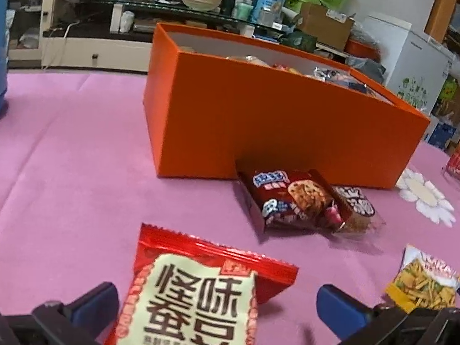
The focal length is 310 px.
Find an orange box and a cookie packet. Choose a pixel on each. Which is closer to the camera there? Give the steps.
Orange box: at (217, 112), depth ≈ 21.7 cm
Cookie packet: at (189, 311), depth ≈ 12.9 cm
Compare the depths: 12.9 < 21.7
Closer: cookie packet
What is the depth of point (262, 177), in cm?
23.4
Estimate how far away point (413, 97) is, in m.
1.679
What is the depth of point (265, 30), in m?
1.382
